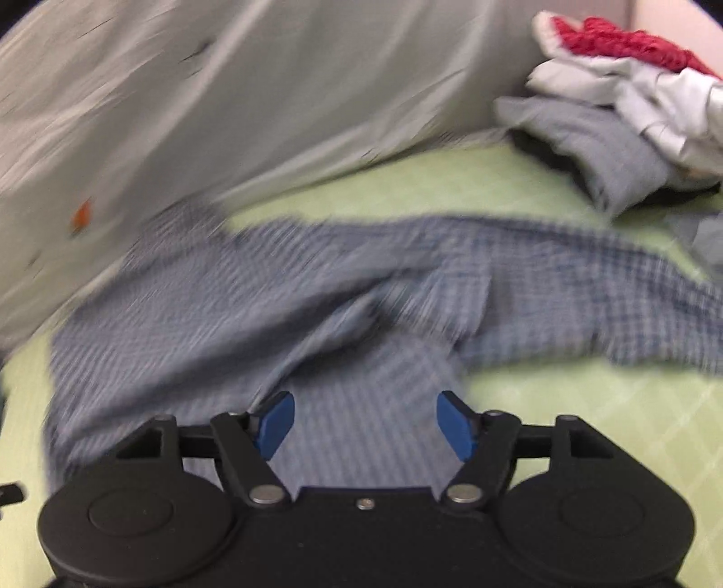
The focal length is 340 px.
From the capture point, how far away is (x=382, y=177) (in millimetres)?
417

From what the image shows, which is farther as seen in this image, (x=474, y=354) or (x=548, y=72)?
(x=548, y=72)

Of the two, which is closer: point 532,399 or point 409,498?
point 409,498

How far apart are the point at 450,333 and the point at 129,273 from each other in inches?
15.51

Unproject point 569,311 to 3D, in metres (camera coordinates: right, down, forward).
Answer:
(0.153, 0.001, 0.220)

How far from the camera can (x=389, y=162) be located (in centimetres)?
44.4

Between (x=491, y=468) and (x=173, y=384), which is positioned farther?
(x=173, y=384)

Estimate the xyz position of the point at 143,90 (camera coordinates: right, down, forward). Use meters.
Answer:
(-0.264, -0.261, 0.266)

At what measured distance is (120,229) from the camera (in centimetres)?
38.2

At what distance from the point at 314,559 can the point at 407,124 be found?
47.9 centimetres

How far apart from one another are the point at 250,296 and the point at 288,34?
12.17 inches

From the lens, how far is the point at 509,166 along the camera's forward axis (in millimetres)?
389

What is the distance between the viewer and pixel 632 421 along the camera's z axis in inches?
6.46

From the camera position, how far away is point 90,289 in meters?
0.401

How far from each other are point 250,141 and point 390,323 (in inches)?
12.46

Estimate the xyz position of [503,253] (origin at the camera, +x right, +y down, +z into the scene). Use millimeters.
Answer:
(124, -51, 283)

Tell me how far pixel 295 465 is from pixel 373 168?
0.391 meters

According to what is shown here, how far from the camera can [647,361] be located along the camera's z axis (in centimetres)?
18.7

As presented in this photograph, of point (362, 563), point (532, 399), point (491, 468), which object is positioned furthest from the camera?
point (532, 399)

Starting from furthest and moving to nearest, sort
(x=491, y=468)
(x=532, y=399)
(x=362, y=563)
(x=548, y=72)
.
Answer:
1. (x=548, y=72)
2. (x=532, y=399)
3. (x=491, y=468)
4. (x=362, y=563)

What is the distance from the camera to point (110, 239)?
383 mm

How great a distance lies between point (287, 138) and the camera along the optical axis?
1.289 feet

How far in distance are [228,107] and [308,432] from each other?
37.5 centimetres
